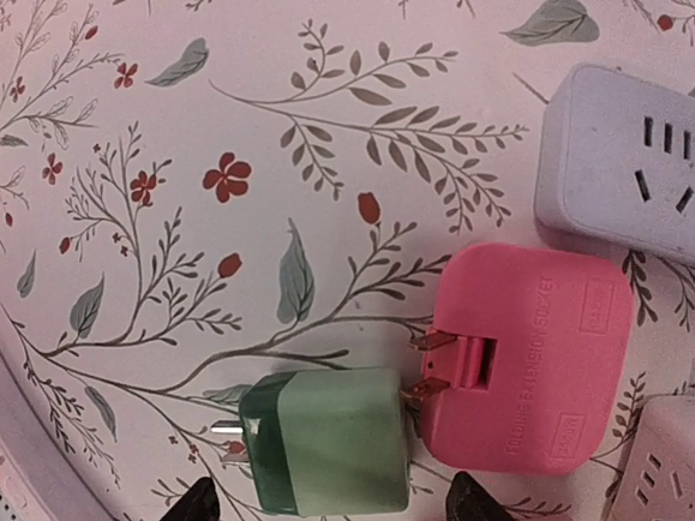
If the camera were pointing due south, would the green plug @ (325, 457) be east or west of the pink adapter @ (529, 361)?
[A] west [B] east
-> B
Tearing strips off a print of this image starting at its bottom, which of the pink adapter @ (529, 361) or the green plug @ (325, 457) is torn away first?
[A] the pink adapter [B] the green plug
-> B
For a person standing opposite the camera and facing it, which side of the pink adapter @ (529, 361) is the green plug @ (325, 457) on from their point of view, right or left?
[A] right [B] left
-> A
